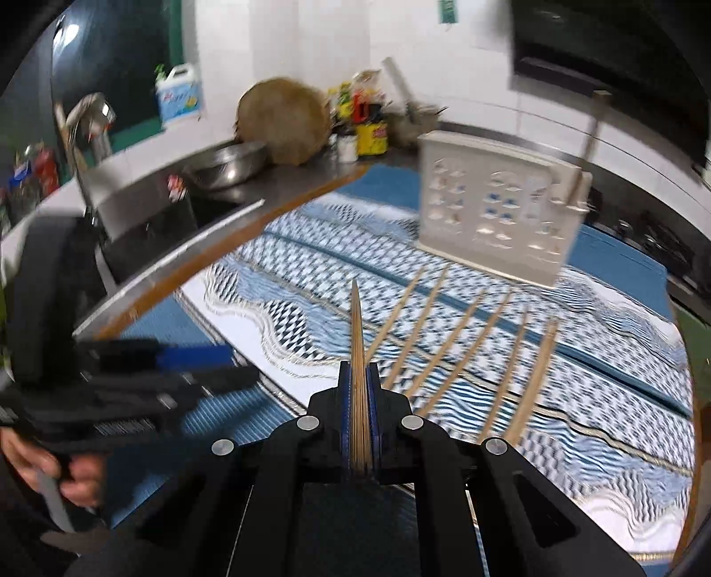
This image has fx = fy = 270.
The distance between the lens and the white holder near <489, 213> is 0.26 m.
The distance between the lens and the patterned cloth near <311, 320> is 0.26 m.
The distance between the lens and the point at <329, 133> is 0.68 m.
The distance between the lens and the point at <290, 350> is 0.23 m.
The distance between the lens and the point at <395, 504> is 0.14 m.
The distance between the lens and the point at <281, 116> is 0.67 m.
